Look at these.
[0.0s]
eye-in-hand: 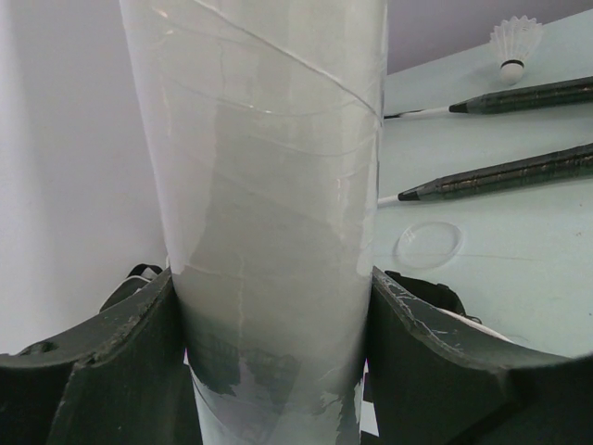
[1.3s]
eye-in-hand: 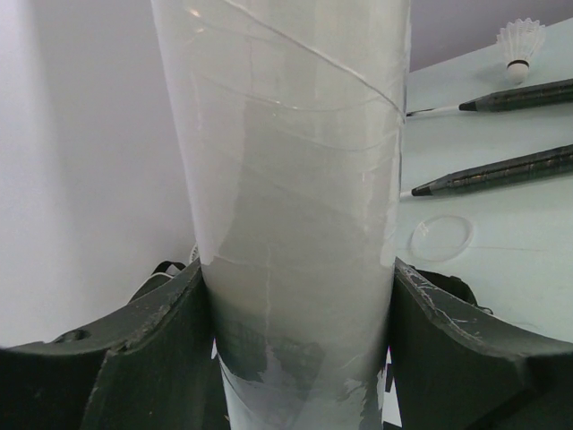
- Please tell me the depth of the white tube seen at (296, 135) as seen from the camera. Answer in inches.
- 3.2 inches
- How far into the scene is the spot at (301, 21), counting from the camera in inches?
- 2.8 inches
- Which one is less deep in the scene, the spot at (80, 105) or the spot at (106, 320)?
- the spot at (106, 320)
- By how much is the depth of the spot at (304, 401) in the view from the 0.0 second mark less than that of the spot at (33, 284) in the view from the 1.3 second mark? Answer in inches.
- 19.8 inches
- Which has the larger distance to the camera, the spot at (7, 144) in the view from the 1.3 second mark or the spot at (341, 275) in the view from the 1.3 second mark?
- the spot at (7, 144) in the view from the 1.3 second mark
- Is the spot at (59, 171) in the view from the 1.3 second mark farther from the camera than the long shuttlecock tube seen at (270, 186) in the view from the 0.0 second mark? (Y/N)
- Y
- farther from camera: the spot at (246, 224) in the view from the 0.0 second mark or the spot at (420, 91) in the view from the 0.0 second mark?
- the spot at (420, 91) in the view from the 0.0 second mark
